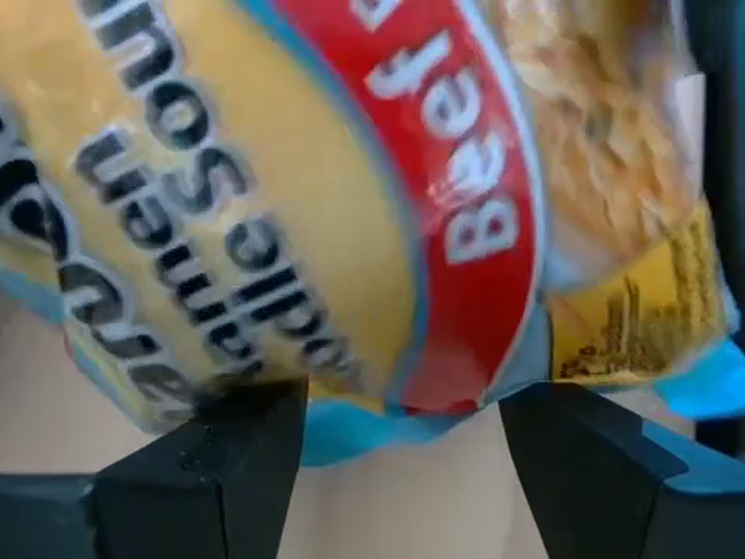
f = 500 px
How far back from the lens is the packet located at x=272, y=185 in centimetres?

6.9

Calculate the tool-frame translation, excluding approach, that aligns the gripper with the packet located at x=272, y=185. I need it in centimetres. Positive means right and up.

-2.1, 4.5

